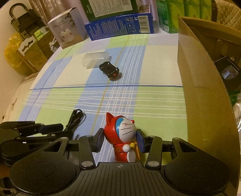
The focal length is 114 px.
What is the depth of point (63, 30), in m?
0.402
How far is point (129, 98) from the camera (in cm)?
23.5
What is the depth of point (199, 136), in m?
0.106
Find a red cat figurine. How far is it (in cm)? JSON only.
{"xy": [124, 138], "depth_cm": 12.0}
